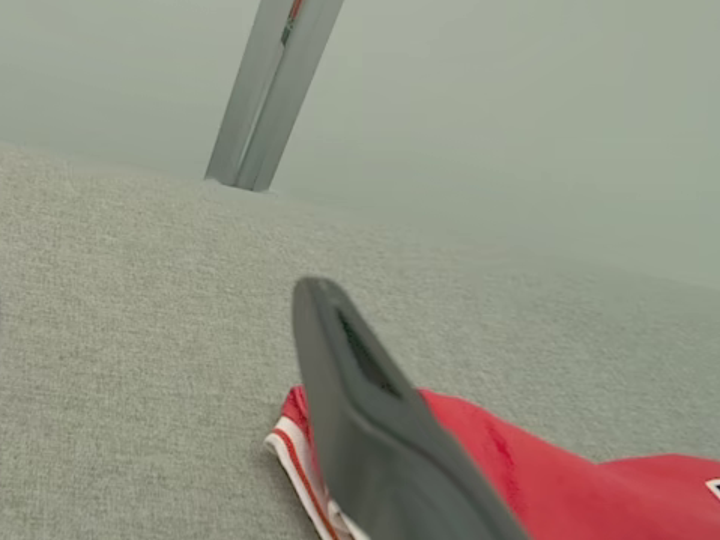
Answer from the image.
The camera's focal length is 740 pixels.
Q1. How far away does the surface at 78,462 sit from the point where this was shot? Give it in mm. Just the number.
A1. 231

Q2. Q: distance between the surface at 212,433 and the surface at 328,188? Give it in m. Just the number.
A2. 0.595

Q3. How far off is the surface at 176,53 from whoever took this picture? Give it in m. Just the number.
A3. 0.708

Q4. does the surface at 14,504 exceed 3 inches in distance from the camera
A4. Yes.

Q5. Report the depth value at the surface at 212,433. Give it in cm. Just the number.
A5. 26.8

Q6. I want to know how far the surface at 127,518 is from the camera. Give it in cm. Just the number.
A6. 22.3

